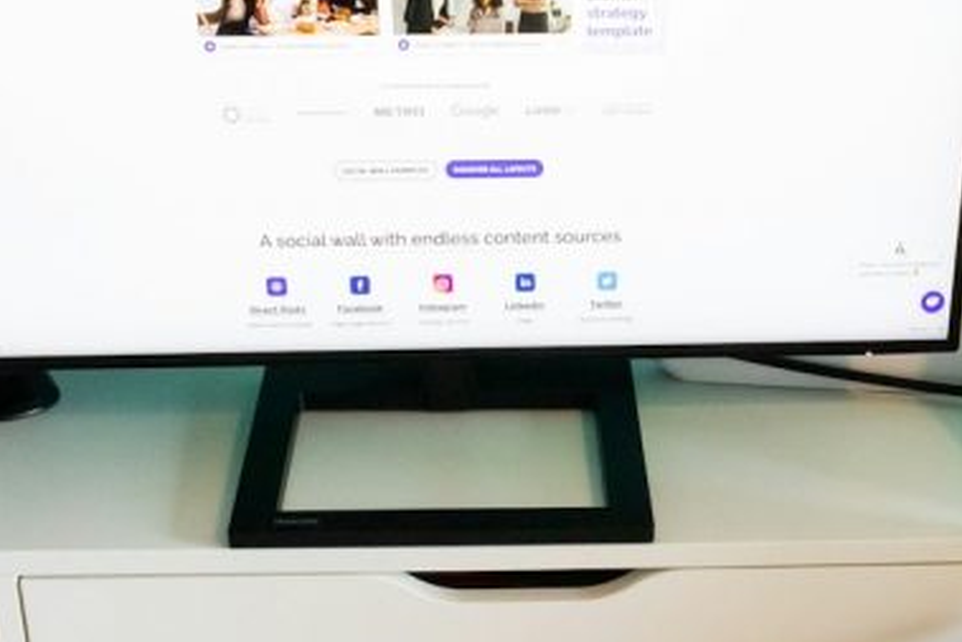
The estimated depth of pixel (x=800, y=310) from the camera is 131 cm.
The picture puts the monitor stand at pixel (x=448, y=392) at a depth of 137 cm.
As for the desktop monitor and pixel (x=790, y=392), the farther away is pixel (x=790, y=392).
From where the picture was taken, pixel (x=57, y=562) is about 126 cm away.
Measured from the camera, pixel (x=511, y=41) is 123 cm away.
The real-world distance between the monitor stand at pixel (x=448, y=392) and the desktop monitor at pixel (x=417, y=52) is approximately 22 cm.
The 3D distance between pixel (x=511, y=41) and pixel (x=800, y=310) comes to 21 cm.
